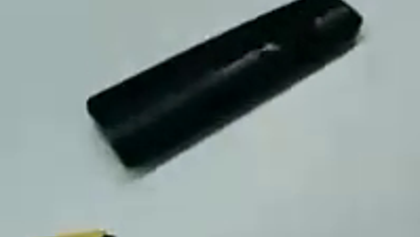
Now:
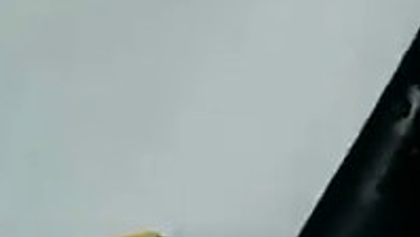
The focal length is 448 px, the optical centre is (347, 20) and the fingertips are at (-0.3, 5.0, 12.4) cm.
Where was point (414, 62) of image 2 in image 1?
[273, 27]
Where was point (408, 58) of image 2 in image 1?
[264, 20]
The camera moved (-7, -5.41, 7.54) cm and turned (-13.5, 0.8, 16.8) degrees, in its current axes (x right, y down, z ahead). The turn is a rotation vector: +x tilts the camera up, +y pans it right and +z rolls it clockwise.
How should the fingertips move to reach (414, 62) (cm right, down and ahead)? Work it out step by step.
In image 1: (273, 27)
Lens distortion: small
Without the rotation = (273, 27) rotated by (13.5, -0.8, -16.8) degrees = (255, -56)
Parallax in x = 255 - 414 = -159 px
Pixels from centre = 255 - 347 = -92 px
Depth = (focal length * move right - pixels from centre * move ahead) / parallax = (448 * (-7) - (-92) * 7.54) / (-159) = (-3136 - (-693.68)) / (-159) = -2442.32 / (-159) = 15.4 cm
Right of the camera = (x - centre x) * depth / focal length = (414 - 347) * 15.4 / 448 = 2.3 cm
Down from the camera = (y - centre y) * depth / focal length = (62 - 20) * 15.4 / 448 = 1.4 cm
From the fingertips = (right, down, depth) - fingertips = (2.3, 1.4, 15.4) - (-0.3, 5.0, 12.4) = (2.6, -3.6, 3.0) cm
Between the fingers? no
